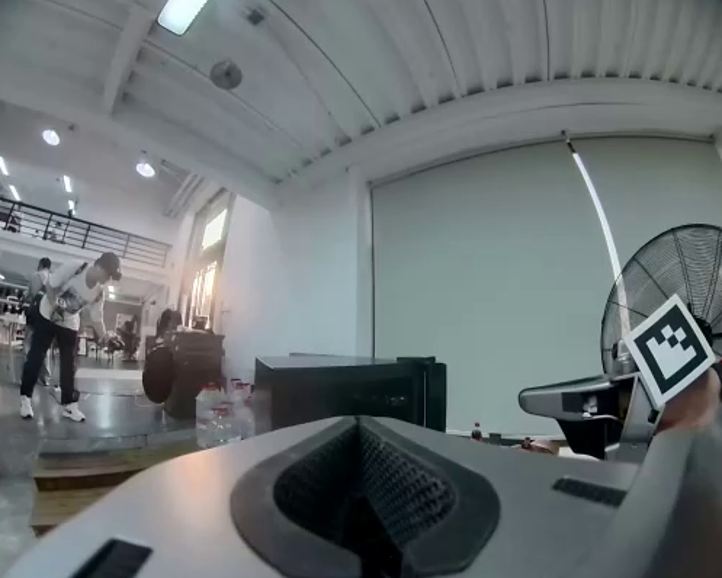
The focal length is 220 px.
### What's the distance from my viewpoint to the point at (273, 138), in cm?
195.8

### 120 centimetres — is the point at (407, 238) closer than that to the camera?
No

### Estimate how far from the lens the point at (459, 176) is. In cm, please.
173.8

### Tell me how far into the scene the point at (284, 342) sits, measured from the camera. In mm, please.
2107

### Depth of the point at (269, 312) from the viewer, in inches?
91.7

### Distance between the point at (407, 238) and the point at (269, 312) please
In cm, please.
164.1

